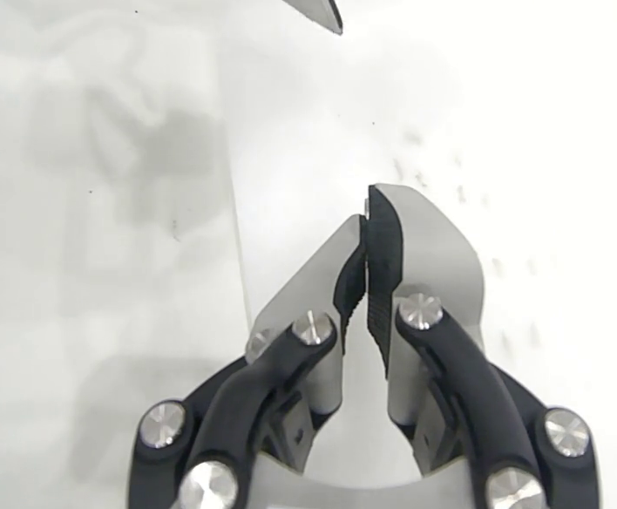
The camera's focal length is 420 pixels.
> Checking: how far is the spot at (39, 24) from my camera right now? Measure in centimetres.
18.4 centimetres
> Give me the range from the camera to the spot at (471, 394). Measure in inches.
2.8 inches
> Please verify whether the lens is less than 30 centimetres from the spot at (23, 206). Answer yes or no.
Yes
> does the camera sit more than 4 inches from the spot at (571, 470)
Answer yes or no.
No
